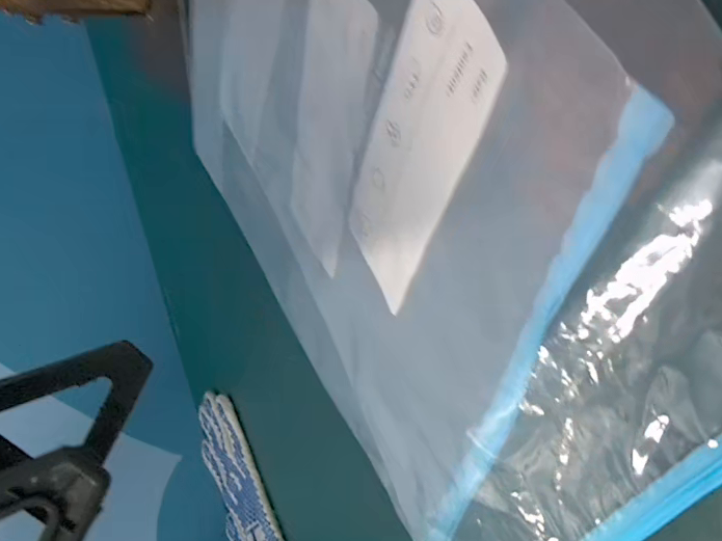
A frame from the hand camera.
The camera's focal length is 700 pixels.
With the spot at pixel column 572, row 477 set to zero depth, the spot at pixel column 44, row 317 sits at fifty-six centimetres.
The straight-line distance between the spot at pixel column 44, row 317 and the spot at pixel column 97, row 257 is seven centimetres.
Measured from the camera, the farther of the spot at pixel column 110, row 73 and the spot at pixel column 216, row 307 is the spot at pixel column 110, row 73.
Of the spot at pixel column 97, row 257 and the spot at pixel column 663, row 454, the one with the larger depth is the spot at pixel column 97, row 257.
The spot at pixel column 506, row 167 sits twenty-four centimetres from the camera.
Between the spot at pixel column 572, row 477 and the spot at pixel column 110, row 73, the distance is sixty-three centimetres.
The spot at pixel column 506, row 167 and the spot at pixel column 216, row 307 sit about forty centimetres from each other.
